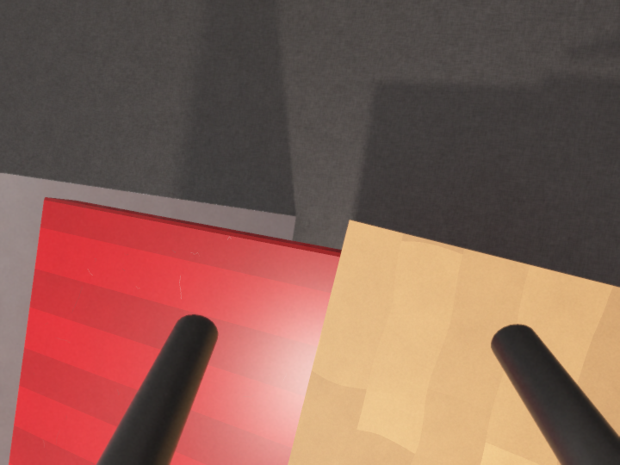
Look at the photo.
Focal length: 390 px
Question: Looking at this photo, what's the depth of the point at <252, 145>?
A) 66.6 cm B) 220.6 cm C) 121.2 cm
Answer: C

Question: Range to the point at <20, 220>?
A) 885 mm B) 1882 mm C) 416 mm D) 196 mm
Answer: C

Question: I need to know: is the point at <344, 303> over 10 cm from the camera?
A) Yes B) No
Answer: A

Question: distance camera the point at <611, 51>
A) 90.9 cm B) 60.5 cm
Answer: A

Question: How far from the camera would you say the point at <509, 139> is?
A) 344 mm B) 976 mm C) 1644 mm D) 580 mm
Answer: B

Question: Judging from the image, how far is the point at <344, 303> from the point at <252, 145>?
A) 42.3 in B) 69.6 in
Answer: A

